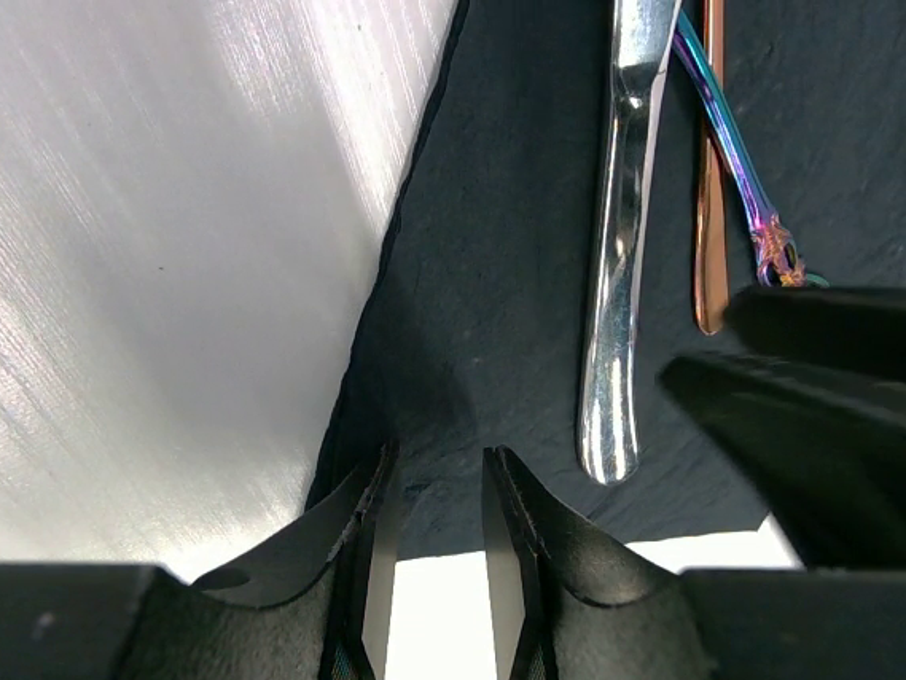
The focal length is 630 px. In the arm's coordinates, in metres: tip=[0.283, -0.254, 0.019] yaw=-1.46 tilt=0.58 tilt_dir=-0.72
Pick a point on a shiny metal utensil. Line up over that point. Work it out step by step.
Shiny metal utensil: at (644, 23)
Spot straight below the gripper: (425, 447)
Offset right in the image: about 0.044 m
Offset up in the image: about 0.092 m
Image right, in the arm's axes = (cos(yaw), sin(yaw)) = (cos(-1.46), sin(-1.46)) = (0.111, -0.994)
Image up, in the arm's axes = (-sin(yaw), cos(yaw)) = (0.994, 0.111)
Move = offset right * image right + offset up * image up = 0.044 * (0.111, -0.994) + 0.092 * (0.994, 0.111) = (0.096, -0.034) m
Goal = tip + move = (0.283, -0.254) + (0.096, -0.034) = (0.379, -0.288) m
Length of the move = sqrt(0.096^2 + (-0.034)^2) = 0.102 m
Lined up before the move (within 0.02 m)? 0.102 >= 0.02, so no
